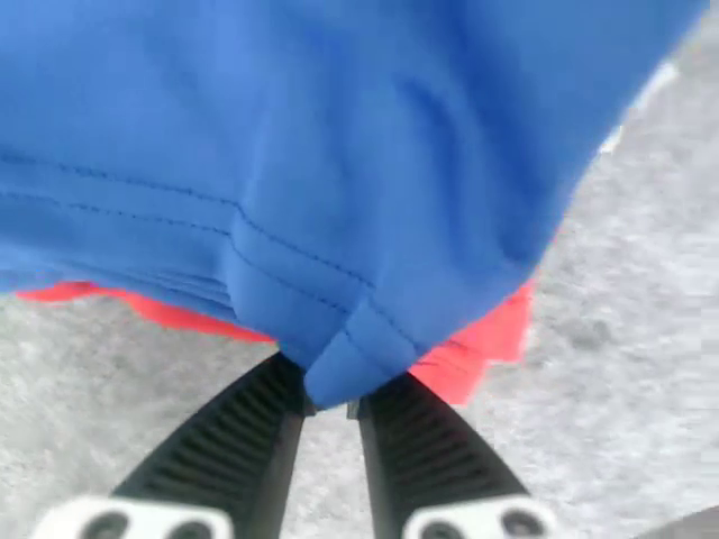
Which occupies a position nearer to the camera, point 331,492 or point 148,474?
point 148,474

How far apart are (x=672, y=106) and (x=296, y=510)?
0.616 ft

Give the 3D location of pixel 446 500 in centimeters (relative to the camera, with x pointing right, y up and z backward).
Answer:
(1.2, -3.7, -8.1)

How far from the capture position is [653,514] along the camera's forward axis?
8.11 inches

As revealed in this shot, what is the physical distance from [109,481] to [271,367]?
0.464 ft

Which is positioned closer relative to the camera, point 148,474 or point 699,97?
point 148,474

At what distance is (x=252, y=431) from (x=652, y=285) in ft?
0.434

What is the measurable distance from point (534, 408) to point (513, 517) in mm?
119

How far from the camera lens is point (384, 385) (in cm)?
11.6

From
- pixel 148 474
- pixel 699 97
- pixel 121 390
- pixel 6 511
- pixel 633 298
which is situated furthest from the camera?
pixel 6 511

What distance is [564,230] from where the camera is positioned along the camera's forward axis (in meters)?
0.156

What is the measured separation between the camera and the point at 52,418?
0.198m

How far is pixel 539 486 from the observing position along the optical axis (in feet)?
0.659

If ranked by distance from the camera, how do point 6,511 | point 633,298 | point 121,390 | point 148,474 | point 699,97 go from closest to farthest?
point 148,474, point 699,97, point 633,298, point 121,390, point 6,511

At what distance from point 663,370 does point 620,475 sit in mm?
50

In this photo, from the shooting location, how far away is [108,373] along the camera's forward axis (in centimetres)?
18.4

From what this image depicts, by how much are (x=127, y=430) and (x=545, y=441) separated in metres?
0.159

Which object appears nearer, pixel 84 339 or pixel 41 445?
pixel 84 339

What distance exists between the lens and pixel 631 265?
15.9cm

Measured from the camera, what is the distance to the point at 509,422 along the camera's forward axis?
19.0 centimetres

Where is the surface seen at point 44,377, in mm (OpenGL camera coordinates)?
(-121, -40, -188)

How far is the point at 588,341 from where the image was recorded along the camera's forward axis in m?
0.174

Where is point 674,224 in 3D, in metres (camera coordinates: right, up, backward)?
(0.091, 0.014, -0.151)
